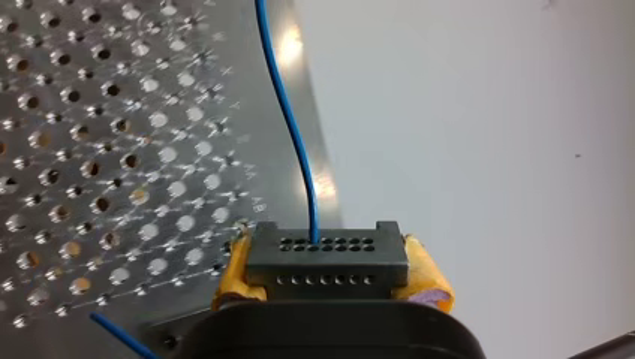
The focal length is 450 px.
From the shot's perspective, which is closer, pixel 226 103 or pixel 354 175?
pixel 226 103

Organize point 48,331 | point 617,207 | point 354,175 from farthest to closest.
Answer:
point 617,207
point 354,175
point 48,331

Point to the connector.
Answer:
[327,259]

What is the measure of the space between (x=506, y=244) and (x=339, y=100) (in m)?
0.16

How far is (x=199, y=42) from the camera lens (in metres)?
0.26

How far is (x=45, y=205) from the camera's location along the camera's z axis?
0.23 metres

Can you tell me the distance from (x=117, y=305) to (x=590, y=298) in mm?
337

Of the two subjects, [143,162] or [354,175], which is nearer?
[143,162]

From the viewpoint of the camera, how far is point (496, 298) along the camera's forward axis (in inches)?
12.73

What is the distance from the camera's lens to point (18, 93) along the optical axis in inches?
9.10

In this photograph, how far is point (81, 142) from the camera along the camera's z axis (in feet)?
0.79

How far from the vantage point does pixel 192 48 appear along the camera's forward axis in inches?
10.07

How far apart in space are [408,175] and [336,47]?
0.10m

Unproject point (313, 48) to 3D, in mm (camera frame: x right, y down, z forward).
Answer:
(-4, -89, 279)

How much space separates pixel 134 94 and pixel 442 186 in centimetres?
20.1

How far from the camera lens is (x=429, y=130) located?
0.998ft

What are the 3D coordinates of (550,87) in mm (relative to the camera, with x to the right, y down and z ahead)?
(169, -77, 332)

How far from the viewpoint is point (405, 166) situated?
300 mm
